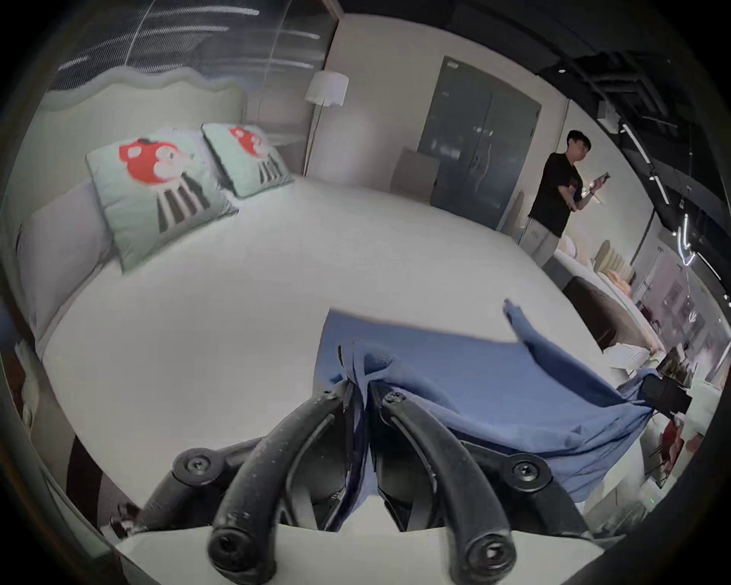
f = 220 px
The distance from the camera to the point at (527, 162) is 81 in.
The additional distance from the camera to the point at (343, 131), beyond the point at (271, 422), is 77 in.
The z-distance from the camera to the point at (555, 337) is 18 in.
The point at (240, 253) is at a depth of 17 in.
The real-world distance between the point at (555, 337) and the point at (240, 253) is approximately 33 in.
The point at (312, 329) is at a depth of 13 in.
